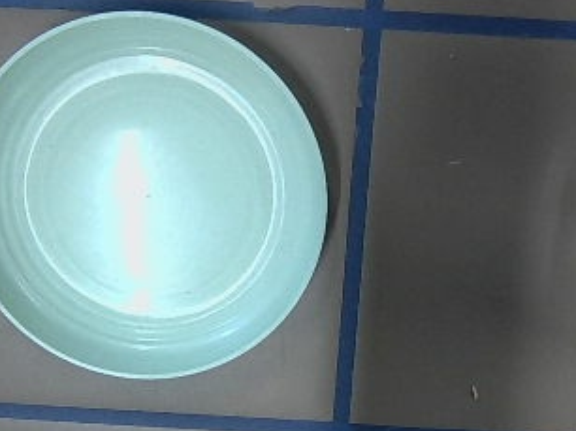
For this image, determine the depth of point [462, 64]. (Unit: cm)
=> roughly 48.1 centimetres
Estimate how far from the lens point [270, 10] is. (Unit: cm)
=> roughly 47.9 centimetres
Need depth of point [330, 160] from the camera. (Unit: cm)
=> roughly 48.9 centimetres
